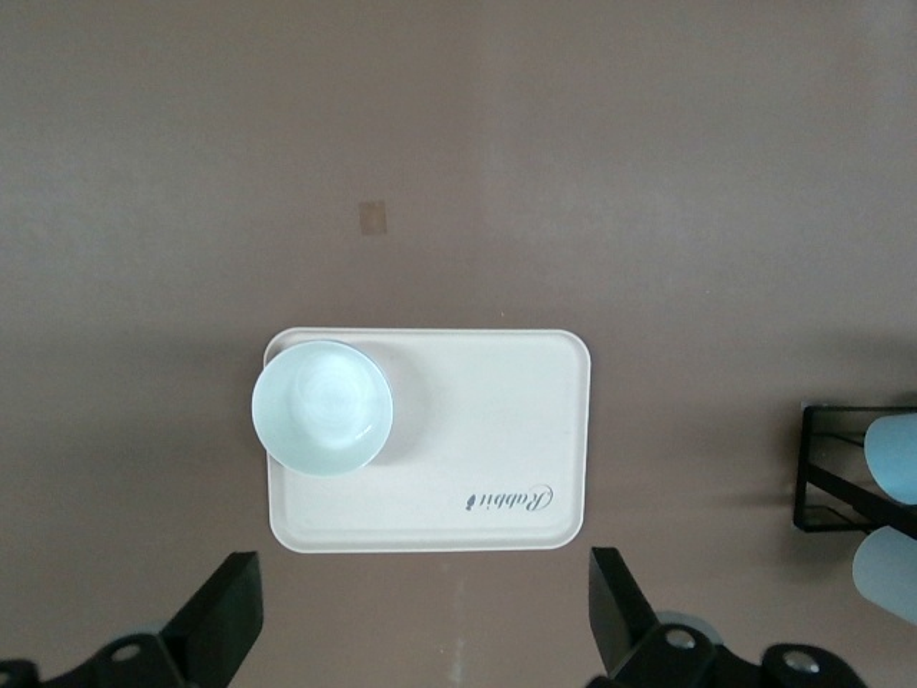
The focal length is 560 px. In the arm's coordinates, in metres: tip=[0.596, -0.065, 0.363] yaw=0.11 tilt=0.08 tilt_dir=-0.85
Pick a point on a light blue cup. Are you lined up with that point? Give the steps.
Light blue cup: at (323, 409)
Where the gripper would land: (433, 355)
Error right in the picture: about -0.102 m
Error up in the picture: about -0.044 m
Picture right, in the arm's axes = (cos(yaw), sin(yaw)) = (cos(0.11), sin(0.11)) = (0.994, 0.110)
Picture up, in the arm's axes = (-sin(yaw), cos(yaw)) = (-0.110, 0.994)
Move = error right * picture right + error up * picture up = -0.102 * (0.994, 0.110) + (-0.044) * (-0.110, 0.994) = (-0.097, -0.055) m
Target = tip + move = (0.596, -0.065) + (-0.097, -0.055) = (0.499, -0.120) m
Length of the move = sqrt((-0.097)^2 + (-0.055)^2) = 0.112 m
Lined up (within 0.02 m)? 0.112 >= 0.02, so no
